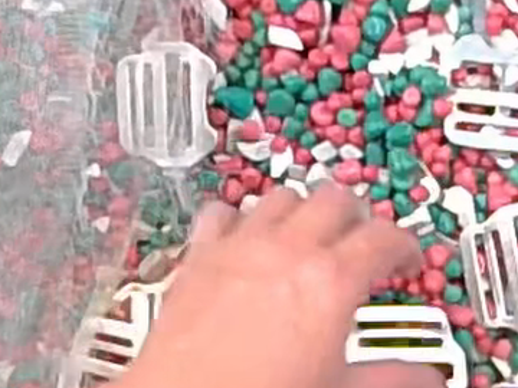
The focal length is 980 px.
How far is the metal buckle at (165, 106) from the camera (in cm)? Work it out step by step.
Edge pixels: (164, 41), (164, 171)
Physical span ~ 6.0 cm
Apparent span = 171 - 41 = 130 px
Depth = focal length * physical span / apparent span = 980 * 6.0 / 130 = 45.2 cm
